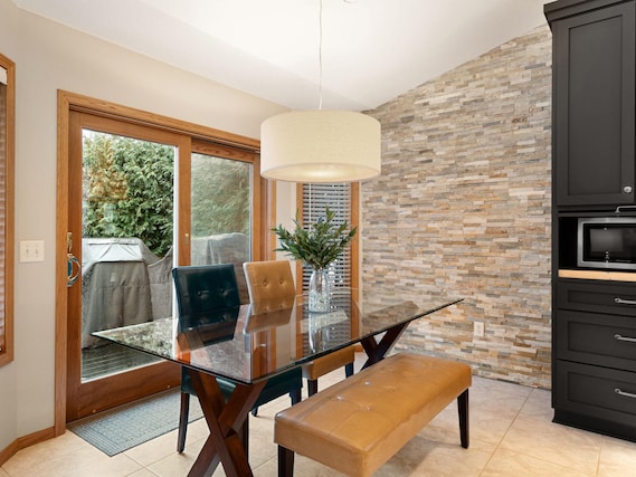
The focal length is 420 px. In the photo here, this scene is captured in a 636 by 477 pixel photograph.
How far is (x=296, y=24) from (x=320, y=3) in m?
0.22

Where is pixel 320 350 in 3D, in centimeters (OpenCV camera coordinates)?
(1, 42, 156)

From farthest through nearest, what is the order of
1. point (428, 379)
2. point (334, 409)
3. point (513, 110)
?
point (513, 110) > point (428, 379) > point (334, 409)

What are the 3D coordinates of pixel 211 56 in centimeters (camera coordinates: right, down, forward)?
(-75, -128, 290)

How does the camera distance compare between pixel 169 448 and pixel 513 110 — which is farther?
pixel 513 110

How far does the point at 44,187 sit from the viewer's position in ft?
7.60

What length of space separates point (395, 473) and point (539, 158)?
8.39ft

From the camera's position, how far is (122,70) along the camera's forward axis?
105 inches

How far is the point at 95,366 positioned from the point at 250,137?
7.04ft

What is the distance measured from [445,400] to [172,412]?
1778mm

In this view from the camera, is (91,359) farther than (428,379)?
Yes

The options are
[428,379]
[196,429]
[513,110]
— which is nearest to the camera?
[428,379]

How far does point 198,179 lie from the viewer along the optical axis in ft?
11.0

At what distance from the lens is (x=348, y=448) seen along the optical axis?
1485mm

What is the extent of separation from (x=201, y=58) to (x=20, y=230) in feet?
5.32

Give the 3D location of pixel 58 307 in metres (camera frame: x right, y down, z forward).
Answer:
(-1.52, 0.40, 2.39)

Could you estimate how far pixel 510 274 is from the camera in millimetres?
3437

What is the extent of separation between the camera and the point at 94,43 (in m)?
2.53

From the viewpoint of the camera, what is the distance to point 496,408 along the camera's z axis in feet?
9.68

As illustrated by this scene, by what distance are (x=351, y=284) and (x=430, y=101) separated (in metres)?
1.91

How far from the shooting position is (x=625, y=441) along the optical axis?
8.17 ft

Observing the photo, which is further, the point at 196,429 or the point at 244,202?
the point at 244,202

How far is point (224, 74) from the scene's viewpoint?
10.5 ft
